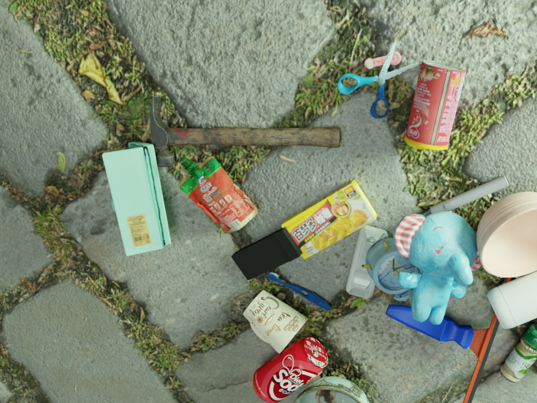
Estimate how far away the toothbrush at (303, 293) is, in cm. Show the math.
Edges: (268, 273), (331, 308)
Actual span parallel to the image plane ~ 13.3 cm
Span in the image = sqrt((331 - 268)**2 + (308 - 273)**2) = 72 px
Focal length ~ 550 px
Distance = focal length * actual span / span in the image = 550 * 13.3 / 72 = 101.6 cm
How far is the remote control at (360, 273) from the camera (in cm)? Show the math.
Edges: (374, 226), (357, 296)
Actual span parallel to the image plane ~ 12.5 cm
Span in the image = sqrt((374 - 357)**2 + (296 - 226)**2) = 72 px
Distance = focal length * actual span / span in the image = 550 * 12.5 / 72 = 95.5 cm
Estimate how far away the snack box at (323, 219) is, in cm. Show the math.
Edges: (295, 242), (367, 198)
Actual span parallel to the image plane ~ 14.4 cm
Span in the image = sqrt((367 - 295)**2 + (242 - 198)**2) = 84 px
Distance = focal length * actual span / span in the image = 550 * 14.4 / 84 = 94.3 cm
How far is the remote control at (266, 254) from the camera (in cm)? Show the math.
Edges: (239, 269), (293, 239)
Actual span parallel to the image plane ~ 11.0 cm
Span in the image = sqrt((293 - 239)**2 + (269 - 239)**2) = 62 px
Distance = focal length * actual span / span in the image = 550 * 11.0 / 62 = 97.6 cm
